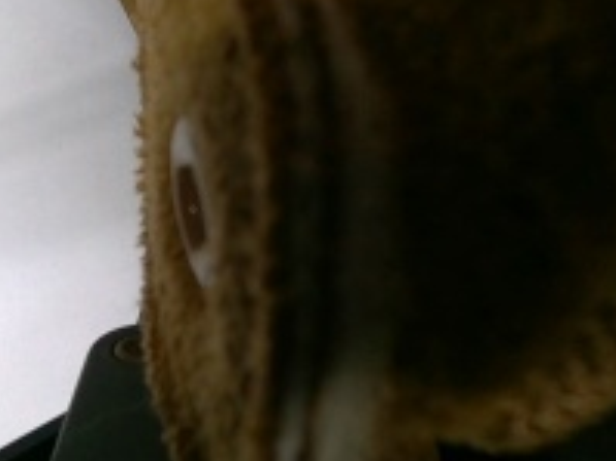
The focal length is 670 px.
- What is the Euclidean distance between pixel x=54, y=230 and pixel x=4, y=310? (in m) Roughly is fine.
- 0.03m
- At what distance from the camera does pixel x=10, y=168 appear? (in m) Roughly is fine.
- 0.16m
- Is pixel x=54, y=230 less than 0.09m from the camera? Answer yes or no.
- no
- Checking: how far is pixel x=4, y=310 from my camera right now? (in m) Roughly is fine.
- 0.17m
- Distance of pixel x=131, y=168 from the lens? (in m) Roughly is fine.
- 0.17m
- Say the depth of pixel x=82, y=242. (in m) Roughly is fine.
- 0.17m
